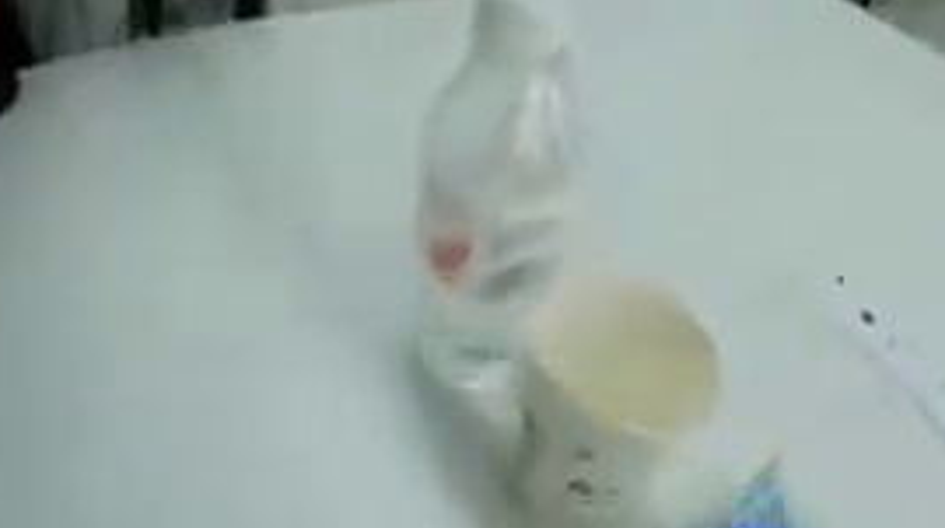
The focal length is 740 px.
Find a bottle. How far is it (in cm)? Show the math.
Location: (502, 127)
Opposite edges: (421, 185), (572, 185)
Span in the image = 572 - 421 = 151 px
True span ≈ 5.5 cm
Distance from the camera = focal length * true span / span in the image = 740 * 5.5 / 151 = 27.0 cm
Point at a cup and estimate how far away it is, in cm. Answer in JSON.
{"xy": [617, 365], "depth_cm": 24.1}
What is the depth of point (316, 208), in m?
0.427
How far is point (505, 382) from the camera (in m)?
0.335
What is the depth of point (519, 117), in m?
0.248
